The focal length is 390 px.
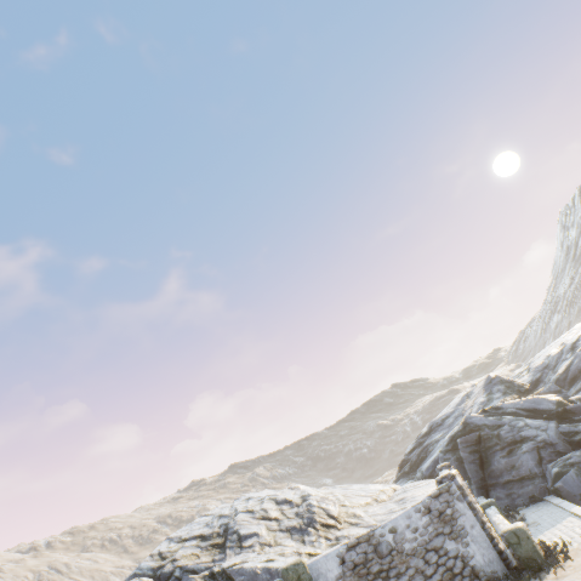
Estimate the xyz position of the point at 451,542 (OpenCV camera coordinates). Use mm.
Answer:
(4814, 7622, 11140)

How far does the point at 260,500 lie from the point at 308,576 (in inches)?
516

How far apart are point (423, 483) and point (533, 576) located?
1217 cm

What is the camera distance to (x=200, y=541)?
59.2 ft

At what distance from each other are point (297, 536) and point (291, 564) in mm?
7639

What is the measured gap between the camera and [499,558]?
36.6 ft

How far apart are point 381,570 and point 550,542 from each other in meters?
6.31

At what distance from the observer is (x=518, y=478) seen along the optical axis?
1869 centimetres

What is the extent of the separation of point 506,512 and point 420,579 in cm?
1050

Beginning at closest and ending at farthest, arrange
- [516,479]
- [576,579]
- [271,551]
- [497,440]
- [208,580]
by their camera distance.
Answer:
[576,579] → [208,580] → [271,551] → [516,479] → [497,440]

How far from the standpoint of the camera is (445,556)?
1088cm

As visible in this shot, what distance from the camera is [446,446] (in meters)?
23.3

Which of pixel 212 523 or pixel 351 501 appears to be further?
pixel 351 501

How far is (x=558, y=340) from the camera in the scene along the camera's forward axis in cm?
3373

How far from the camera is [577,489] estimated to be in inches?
630

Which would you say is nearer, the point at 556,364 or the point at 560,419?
the point at 560,419

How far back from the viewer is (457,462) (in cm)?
2214

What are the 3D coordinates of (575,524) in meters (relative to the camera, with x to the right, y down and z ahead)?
(9.63, 8.01, 12.76)

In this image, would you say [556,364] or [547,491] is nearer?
[547,491]

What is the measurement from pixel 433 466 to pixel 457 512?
1371cm

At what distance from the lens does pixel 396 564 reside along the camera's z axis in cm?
1046

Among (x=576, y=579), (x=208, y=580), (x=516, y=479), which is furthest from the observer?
(x=516, y=479)

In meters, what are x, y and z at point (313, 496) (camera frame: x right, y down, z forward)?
(1.21, 11.18, 19.96)
